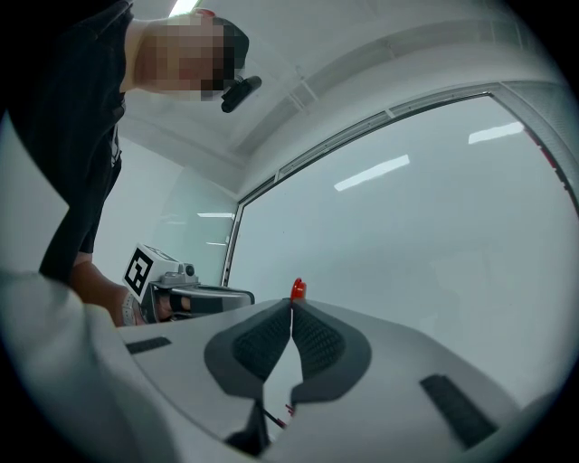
nearer the camera, the spot at x=287, y=233 or the spot at x=181, y=195: spot at x=287, y=233
the spot at x=242, y=200 z-depth (centimeters): 195
the spot at x=265, y=214 vs the spot at x=234, y=124 nearer camera: spot at x=265, y=214
